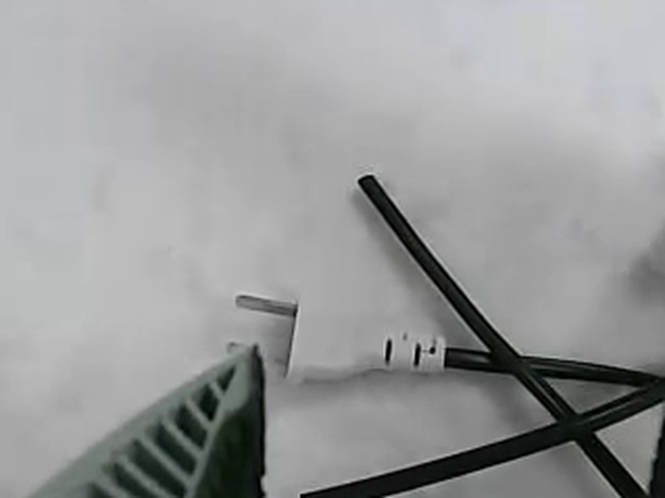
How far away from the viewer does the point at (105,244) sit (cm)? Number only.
25.7
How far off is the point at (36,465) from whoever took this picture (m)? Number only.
0.232
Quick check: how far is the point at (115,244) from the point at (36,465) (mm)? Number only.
61
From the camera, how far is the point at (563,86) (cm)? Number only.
27.6
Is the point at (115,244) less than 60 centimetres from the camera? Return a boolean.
True
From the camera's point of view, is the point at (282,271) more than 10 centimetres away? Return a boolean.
True
